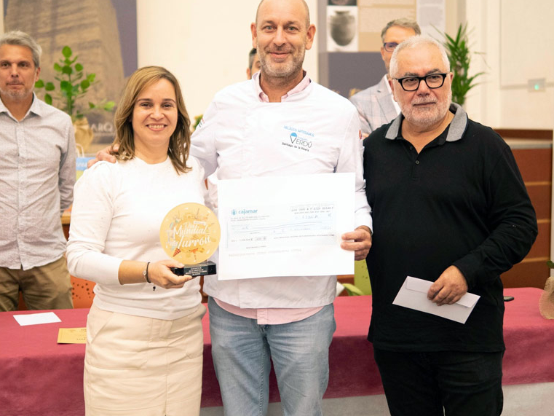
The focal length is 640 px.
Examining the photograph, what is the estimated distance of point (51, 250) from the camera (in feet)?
10.7

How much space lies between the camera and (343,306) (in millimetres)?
2750

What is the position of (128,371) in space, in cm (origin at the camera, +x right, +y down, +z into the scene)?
(-42, 46, 182)

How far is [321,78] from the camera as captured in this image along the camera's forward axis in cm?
653

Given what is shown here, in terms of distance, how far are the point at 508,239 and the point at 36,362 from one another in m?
1.56

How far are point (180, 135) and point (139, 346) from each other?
652 mm

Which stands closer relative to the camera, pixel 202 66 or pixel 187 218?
pixel 187 218

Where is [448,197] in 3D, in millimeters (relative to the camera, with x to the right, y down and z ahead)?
(514, -33, 1910)

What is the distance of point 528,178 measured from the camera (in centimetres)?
543

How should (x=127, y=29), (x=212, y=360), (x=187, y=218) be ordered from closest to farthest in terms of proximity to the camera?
(x=187, y=218), (x=212, y=360), (x=127, y=29)

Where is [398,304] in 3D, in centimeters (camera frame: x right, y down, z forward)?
(38, 30, 197)

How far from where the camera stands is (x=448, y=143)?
6.42 ft

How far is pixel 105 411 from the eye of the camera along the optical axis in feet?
5.92

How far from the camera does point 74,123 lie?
16.6 ft

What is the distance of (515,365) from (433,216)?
0.87 metres

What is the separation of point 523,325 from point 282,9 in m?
1.49

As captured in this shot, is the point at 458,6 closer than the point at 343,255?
No

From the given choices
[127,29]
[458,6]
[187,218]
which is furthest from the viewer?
[458,6]

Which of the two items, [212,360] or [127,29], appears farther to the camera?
[127,29]

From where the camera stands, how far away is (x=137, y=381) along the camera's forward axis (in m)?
1.82

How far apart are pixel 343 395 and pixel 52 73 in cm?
443

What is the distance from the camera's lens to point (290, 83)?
2046 mm

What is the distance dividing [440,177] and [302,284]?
0.53m
